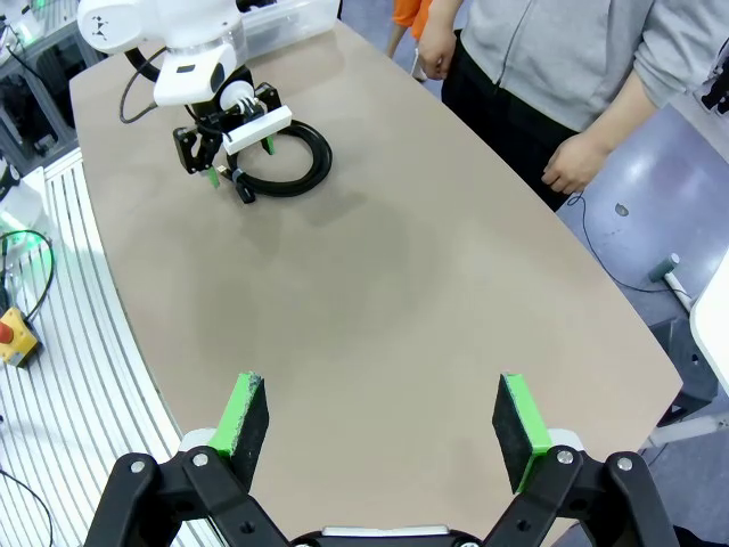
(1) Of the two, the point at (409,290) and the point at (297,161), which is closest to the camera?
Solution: point at (409,290)
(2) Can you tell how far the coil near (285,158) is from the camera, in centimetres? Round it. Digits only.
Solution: 59
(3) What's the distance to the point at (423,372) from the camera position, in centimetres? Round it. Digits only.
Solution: 47
